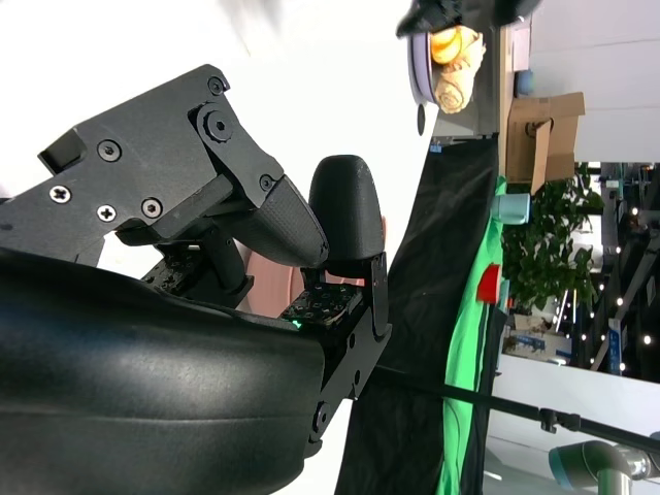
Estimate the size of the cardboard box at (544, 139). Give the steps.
Real size ≈ 34.0 cm
Edges: (542, 183), (547, 98)
Size in the image = √((547 - 542)² + (183 - 98)²) = 85 px
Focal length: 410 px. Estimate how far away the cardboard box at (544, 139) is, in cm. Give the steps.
Distance = focal length · real size / size in the image = 410 · 34.0 / 85 = 164.0 cm
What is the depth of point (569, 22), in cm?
149.3
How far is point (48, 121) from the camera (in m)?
0.182
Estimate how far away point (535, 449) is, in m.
1.743
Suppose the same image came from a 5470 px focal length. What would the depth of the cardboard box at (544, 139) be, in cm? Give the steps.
Distance = focal length · real size / size in the image = 5470 · 34.0 / 85 = 2188.0 cm
